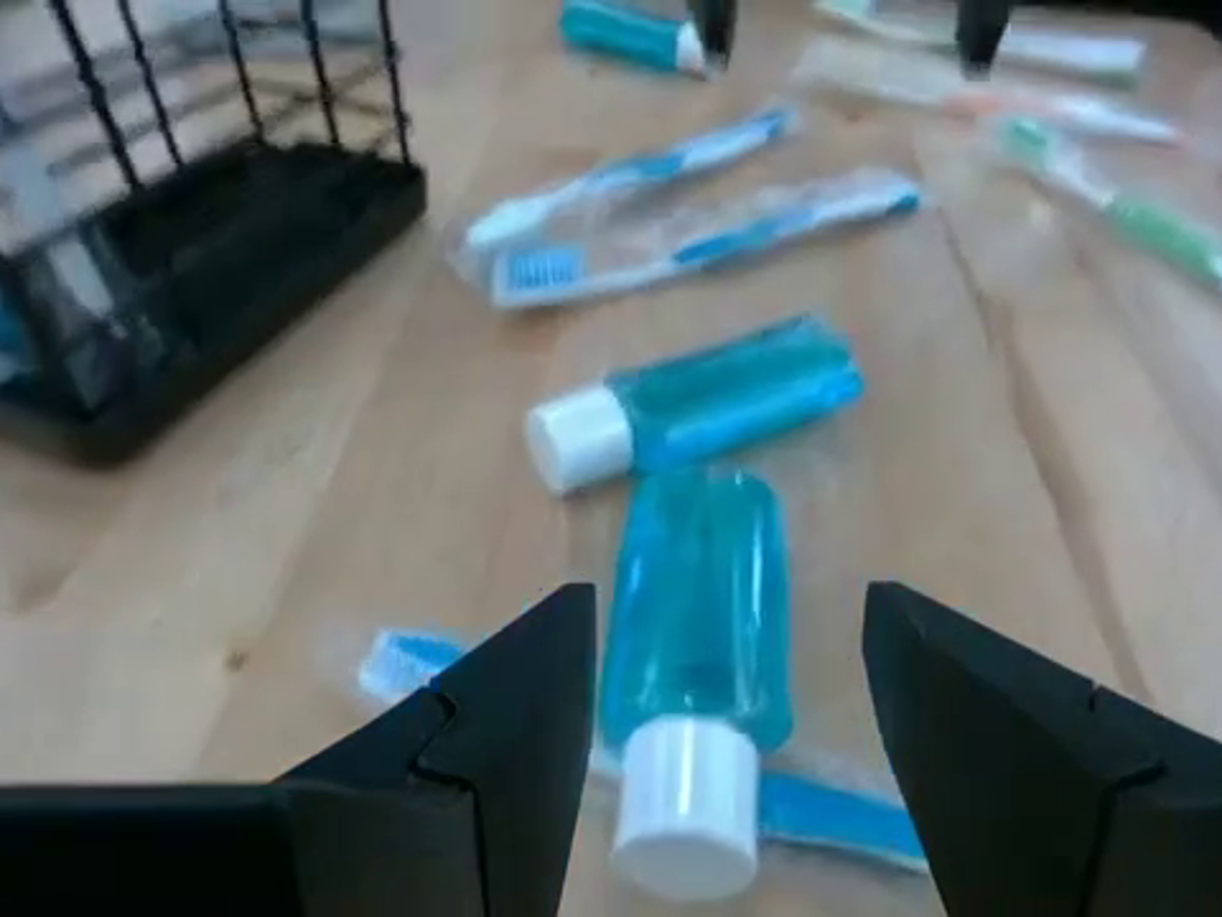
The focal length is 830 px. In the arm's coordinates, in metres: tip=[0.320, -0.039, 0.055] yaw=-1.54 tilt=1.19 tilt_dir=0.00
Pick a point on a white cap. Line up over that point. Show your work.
White cap: at (686, 826)
Going straight down, the gripper lands at: (693, 757)
Error right in the image ≈ -0.001 m
Error up in the image ≈ -0.012 m
Image right, in the arm's axes = (cos(yaw), sin(yaw)) = (cos(-1.54), sin(-1.54)) = (0.031, -1.000)
Image up, in the arm's axes = (-sin(yaw), cos(yaw)) = (1.000, 0.031)
Move = error right * image right + error up * image up = -0.001 * (0.031, -1.000) + (-0.012) * (1.000, 0.031) = (-0.012, 0.001) m
Target = tip + move = (0.320, -0.039) + (-0.012, 0.001) = (0.308, -0.038) m
Length of the move = sqrt((-0.012)^2 + 0.001^2) = 0.012 m
Lined up before moving (within 0.02 m)? 0.012 < 0.02, so yes
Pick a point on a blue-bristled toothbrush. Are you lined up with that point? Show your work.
Blue-bristled toothbrush: at (546, 276)
Going straight down, the gripper lands at: (693, 757)
Error right in the image ≈ -0.040 m
Error up in the image ≈ 0.168 m
Image right, in the arm's axes = (cos(yaw), sin(yaw)) = (cos(-1.54), sin(-1.54)) = (0.031, -1.000)
Image up, in the arm's axes = (-sin(yaw), cos(yaw)) = (1.000, 0.031)
Move = error right * image right + error up * image up = -0.040 * (0.031, -1.000) + 0.168 * (1.000, 0.031) = (0.167, 0.045) m
Target = tip + move = (0.320, -0.039) + (0.167, 0.045) = (0.487, 0.006) m
Length of the move = sqrt(0.167^2 + 0.045^2) = 0.173 m
Lined up (within 0.02 m)? 0.173 >= 0.02, so no
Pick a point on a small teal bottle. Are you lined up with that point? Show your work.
Small teal bottle: at (686, 408)
Going straight down, the gripper lands at: (693, 757)
Error right in the image ≈ 0.002 m
Error up in the image ≈ 0.098 m
Image right, in the arm's axes = (cos(yaw), sin(yaw)) = (cos(-1.54), sin(-1.54)) = (0.031, -1.000)
Image up, in the arm's axes = (-sin(yaw), cos(yaw)) = (1.000, 0.031)
Move = error right * image right + error up * image up = 0.002 * (0.031, -1.000) + 0.098 * (1.000, 0.031) = (0.098, 0.001) m
Target = tip + move = (0.320, -0.039) + (0.098, 0.001) = (0.418, -0.038) m
Length of the move = sqrt(0.098^2 + 0.001^2) = 0.098 m
Lined up (within 0.02 m)? 0.098 >= 0.02, so no
